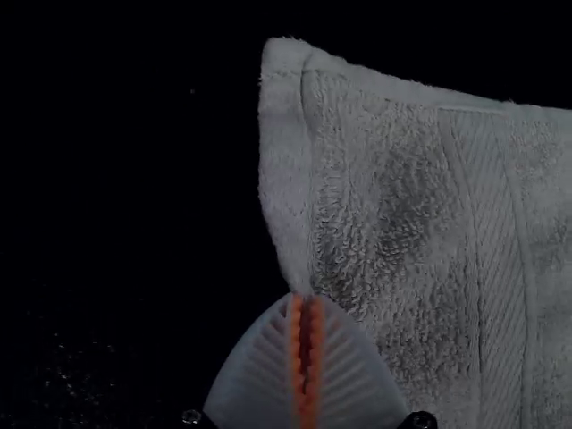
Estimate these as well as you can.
Question: What's the z-distance of the spot at 485,105 from the camera?
(A) 9 in
(B) 6 in
(C) 4 in
(D) 13 in
Answer: B

Question: Need depth of the spot at 69,290 from the camera.
(A) 3 in
(B) 5 in
(C) 1 in
Answer: B

Question: Camera-to-spot at 495,108 range?
(A) 4 in
(B) 6 in
(C) 11 in
Answer: B

Question: What's the spatial distance between the spot at 69,290 and the spot at 84,377?
Answer: 1 in

